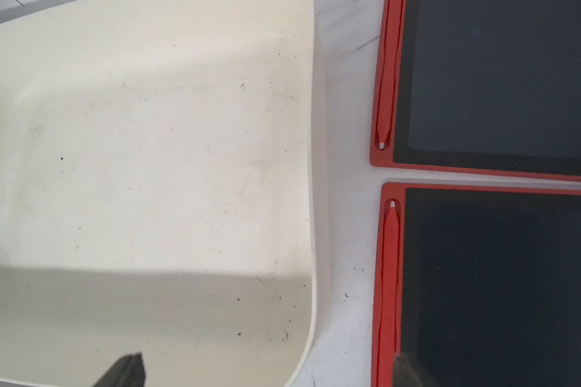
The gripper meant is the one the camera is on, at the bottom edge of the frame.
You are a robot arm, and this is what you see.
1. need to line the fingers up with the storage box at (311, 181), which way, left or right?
right
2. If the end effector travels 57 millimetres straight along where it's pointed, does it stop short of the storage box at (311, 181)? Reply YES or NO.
YES
